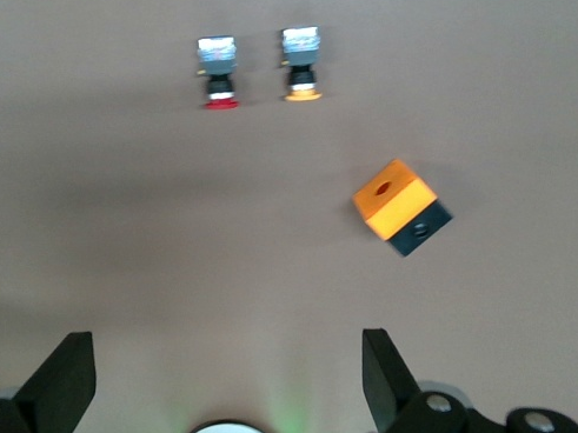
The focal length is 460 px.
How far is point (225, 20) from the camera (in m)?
0.497
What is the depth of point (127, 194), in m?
0.560
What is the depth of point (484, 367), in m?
0.651
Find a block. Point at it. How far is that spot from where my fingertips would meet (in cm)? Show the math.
Where the fingertips would meet: at (228, 338), depth: about 16.4 cm
Block: at (398, 205), depth: about 48.6 cm
Ahead = object depth - fingertip depth = 48.6 - 16.4 = 32.2 cm
Right of the fingertips: about 16.1 cm
Down from the fingertips: about -2.5 cm
Straight-line distance = sqrt(ahead^2 + right^2 + down^2) = sqrt(32.2^2 + 16.1^2 + (-2.5)^2) = 36.1 cm
